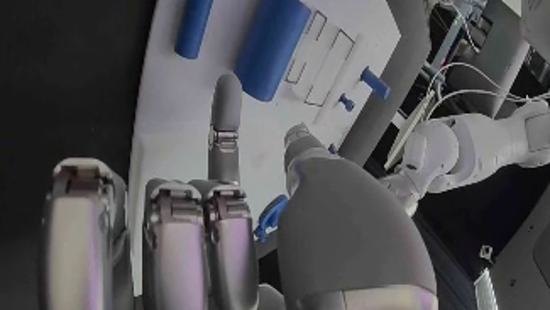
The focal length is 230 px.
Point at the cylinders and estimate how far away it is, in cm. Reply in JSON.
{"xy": [269, 39], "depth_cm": 14.0}
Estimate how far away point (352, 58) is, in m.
0.26
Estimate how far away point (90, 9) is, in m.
0.08
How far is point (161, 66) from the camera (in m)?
0.13
